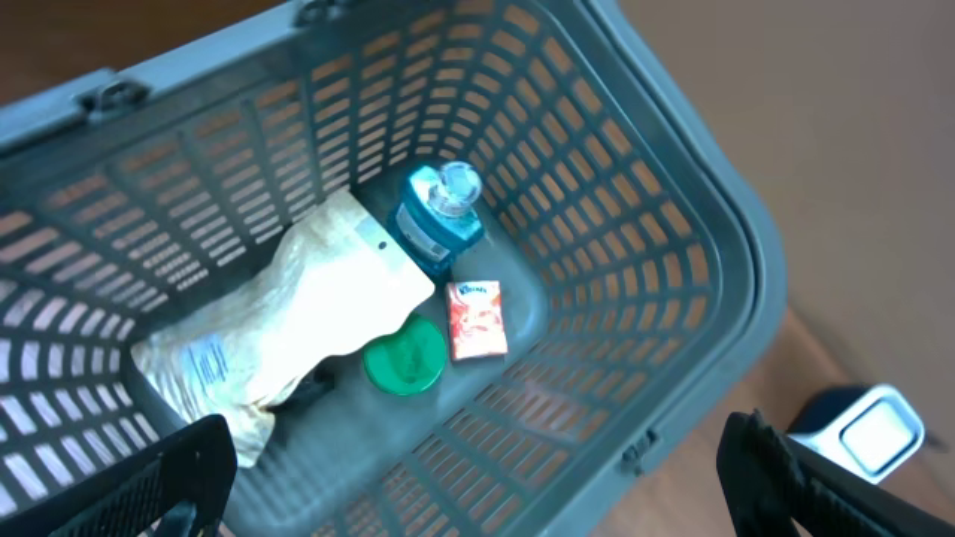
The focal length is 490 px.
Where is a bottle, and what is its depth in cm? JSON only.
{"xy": [436, 228], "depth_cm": 38.0}
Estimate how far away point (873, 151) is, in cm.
47.7
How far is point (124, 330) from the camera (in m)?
0.392
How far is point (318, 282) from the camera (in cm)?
39.0
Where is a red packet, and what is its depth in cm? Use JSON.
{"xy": [479, 340], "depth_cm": 45.9}
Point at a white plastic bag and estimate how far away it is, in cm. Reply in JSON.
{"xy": [333, 297], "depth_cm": 37.8}
